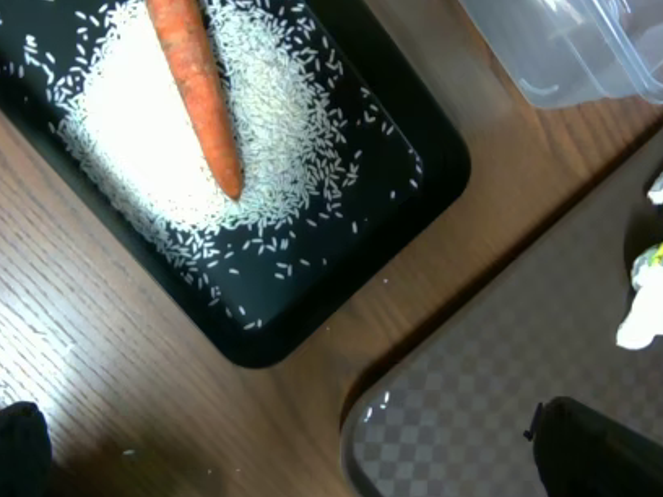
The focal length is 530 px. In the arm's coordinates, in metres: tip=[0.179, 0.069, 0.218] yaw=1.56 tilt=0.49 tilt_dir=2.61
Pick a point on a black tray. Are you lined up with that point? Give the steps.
Black tray: at (420, 151)
Going straight down, the gripper lands at: (188, 283)
Gap right in the image ≈ 0.146 m
Gap up in the image ≈ 0.084 m
Image right, in the arm's axes = (cos(yaw), sin(yaw)) = (cos(1.56), sin(1.56)) = (0.011, 1.000)
Image up, in the arm's axes = (-sin(yaw), cos(yaw)) = (-1.000, 0.011)
Move = gap right × image right + gap up × image up = 0.146 × (0.011, 1.000) + 0.084 × (-1.000, 0.011) = (-0.082, 0.147) m
Target = tip + move = (0.179, 0.069) + (-0.082, 0.147) = (0.097, 0.216) m
Length of the move = √((-0.082)² + 0.147²) = 0.168 m
Lined up (within 0.02 m)? 0.168 ≥ 0.02, so no
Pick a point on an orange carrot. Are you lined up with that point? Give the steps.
Orange carrot: at (174, 12)
Going straight down, the gripper lands at: (188, 283)
Gap right in the image ≈ -0.011 m
Gap up in the image ≈ 0.148 m
Image right, in the arm's axes = (cos(yaw), sin(yaw)) = (cos(1.56), sin(1.56)) = (0.011, 1.000)
Image up, in the arm's axes = (-sin(yaw), cos(yaw)) = (-1.000, 0.011)
Move = gap right × image right + gap up × image up = -0.011 × (0.011, 1.000) + 0.148 × (-1.000, 0.011) = (-0.148, -0.009) m
Target = tip + move = (0.179, 0.069) + (-0.148, -0.009) = (0.031, 0.060) m
Length of the move = √((-0.148)² + (-0.009)²) = 0.148 m
Lined up (within 0.02 m)? 0.148 ≥ 0.02, so no
